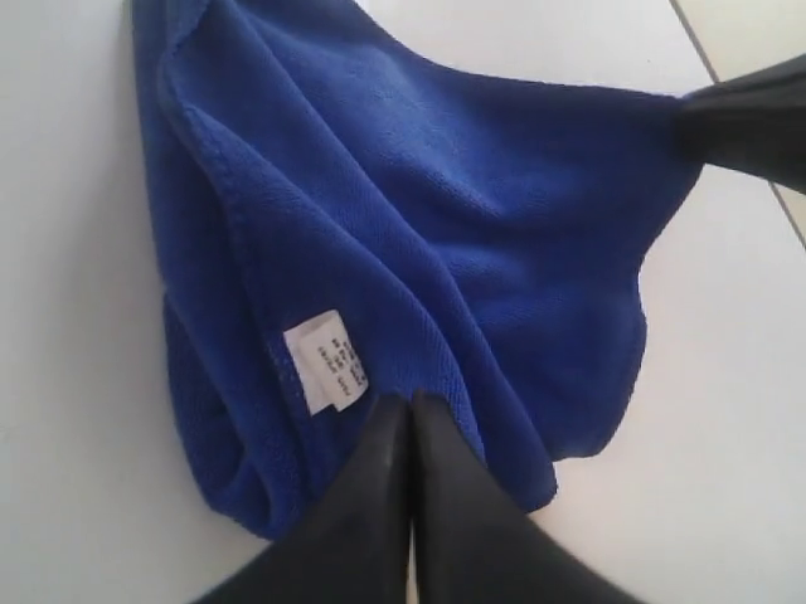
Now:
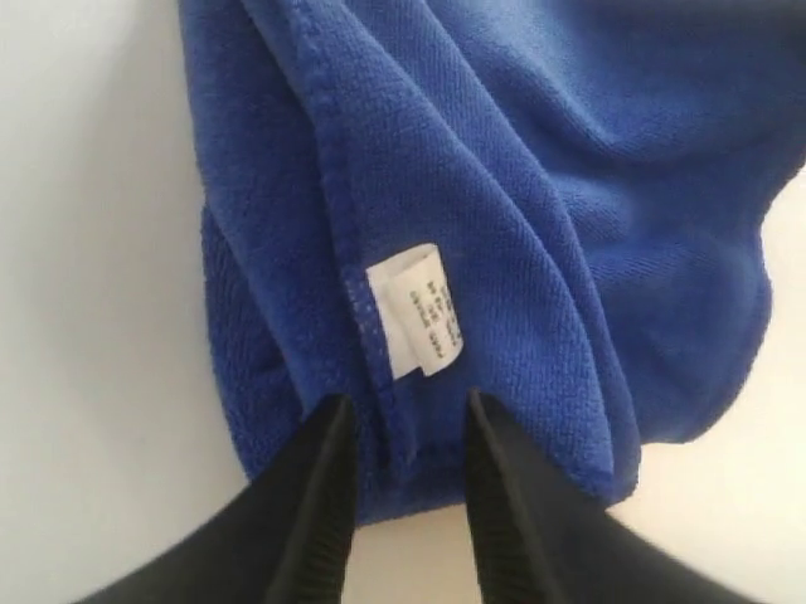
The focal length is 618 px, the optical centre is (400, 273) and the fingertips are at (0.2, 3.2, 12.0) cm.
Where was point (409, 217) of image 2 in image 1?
[313, 291]
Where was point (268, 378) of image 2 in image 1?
[216, 422]
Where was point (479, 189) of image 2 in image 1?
[366, 267]
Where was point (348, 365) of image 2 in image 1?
[272, 406]
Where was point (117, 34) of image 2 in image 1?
[102, 159]
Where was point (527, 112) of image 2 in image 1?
[423, 200]
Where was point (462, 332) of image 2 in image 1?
[367, 374]
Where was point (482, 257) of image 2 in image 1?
[377, 317]
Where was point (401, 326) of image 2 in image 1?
[313, 374]
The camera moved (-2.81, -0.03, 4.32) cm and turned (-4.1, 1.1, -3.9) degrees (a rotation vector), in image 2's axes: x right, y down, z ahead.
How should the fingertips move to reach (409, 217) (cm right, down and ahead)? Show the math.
In image 1: (313, 291)
Lens distortion: small
Without the rotation = (313, 291) rotated by (4.1, -1.1, 3.9) degrees = (301, 240)
Shift in x = 301 - 409 = -108 px
Pixels from centre = 301 - 400 = -99 px
Depth = (focal length * move right - pixels from centre * move ahead) / shift = (618 * (-2.81) - (-99) * 4.32) / (-108) = (-1736.58 - (-427.68)) / (-108) = -1308.9 / (-108) = 12.1 cm
Right of the camera = (x - centre x) * depth / focal length = (409 - 400) * 12.1 / 618 = 0.2 cm
Down from the camera = (y - centre y) * depth / focal length = (217 - 273) * 12.1 / 618 = -1.1 cm
Offset = (right, down, depth) - fingertips = (0.2, -1.1, 12.1) - (0.2, 3.2, 12.0) = (0.0, -4.3, 0.1) cm
Between the fingers? no
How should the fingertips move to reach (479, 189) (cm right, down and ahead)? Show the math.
In image 1: (366, 267)
Lens distortion: small
Without the rotation = (366, 267) rotated by (4.1, -1.1, 3.9) degrees = (356, 220)
Shift in x = 356 - 479 = -123 px
Pixels from centre = 356 - 400 = -44 px
Depth = (focal length * move right - pixels from centre * move ahead) / shift = (618 * (-2.81) - (-44) * 4.32) / (-123) = (-1736.58 - (-190.08)) / (-123) = -1546.5 / (-123) = 12.6 cm
Right of the camera = (x - centre x) * depth / focal length = (479 - 400) * 12.6 / 618 = 1.6 cm
Down from the camera = (y - centre y) * depth / focal length = (189 - 273) * 12.6 / 618 = -1.7 cm
Offset = (right, down, depth) - fingertips = (1.6, -1.7, 12.6) - (0.2, 3.2, 12.0) = (1.4, -4.9, 0.6) cm
Between the fingers? no
